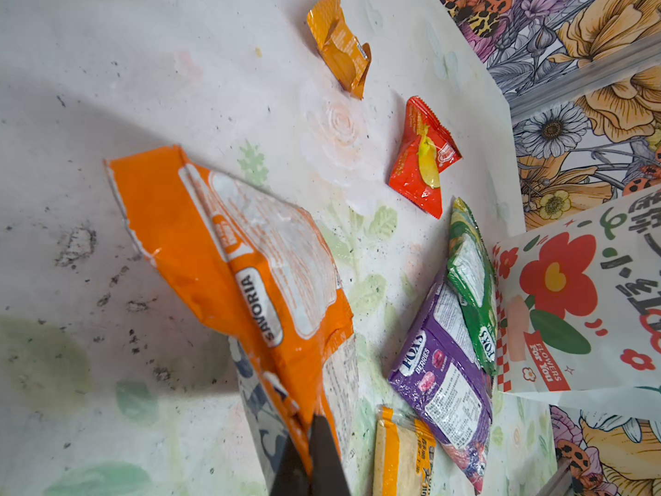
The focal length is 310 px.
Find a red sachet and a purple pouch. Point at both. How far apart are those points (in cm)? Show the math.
Red sachet: at (428, 153), depth ≈ 30.9 cm
Purple pouch: at (440, 379), depth ≈ 26.7 cm
Difference in the image plane ≈ 19.5 cm
Depth difference = 30.9 − 26.7 = 4.2 cm
Straight-line distance = √(difference in the image plane² + depth difference²) = √(19.5² + 4.2²) = 19.9 cm
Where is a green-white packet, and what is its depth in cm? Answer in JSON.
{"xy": [471, 273], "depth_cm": 31.4}
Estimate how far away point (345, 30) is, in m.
0.255
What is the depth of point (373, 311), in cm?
25.4
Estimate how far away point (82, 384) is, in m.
0.123
